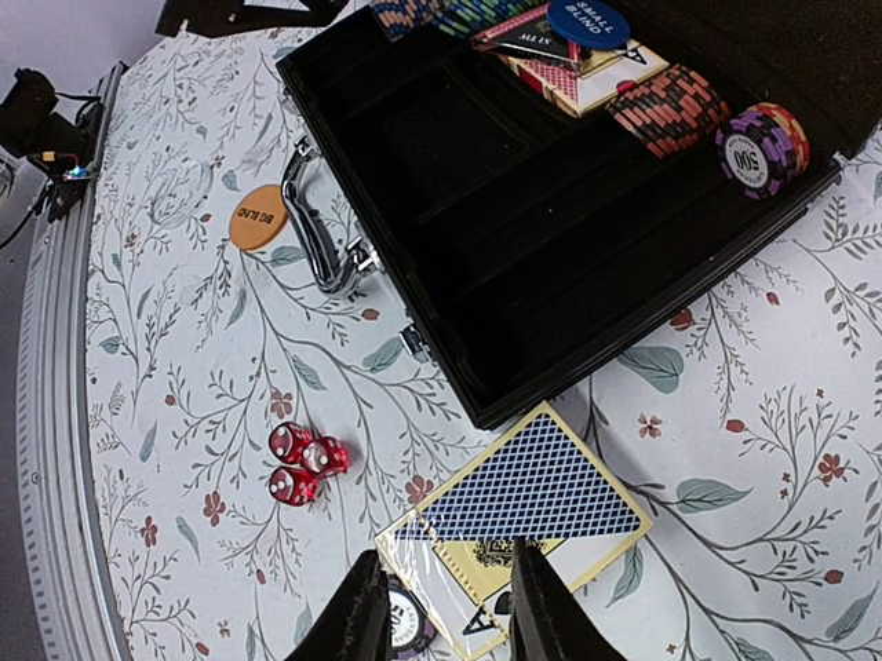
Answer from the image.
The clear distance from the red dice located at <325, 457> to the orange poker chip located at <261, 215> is 133 millimeters.
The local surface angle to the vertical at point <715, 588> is 90 degrees.
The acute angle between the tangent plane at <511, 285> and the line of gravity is 32 degrees.
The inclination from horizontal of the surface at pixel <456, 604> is 1 degree.
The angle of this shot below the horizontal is 64 degrees.
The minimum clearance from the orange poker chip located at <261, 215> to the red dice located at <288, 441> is 118 millimeters.
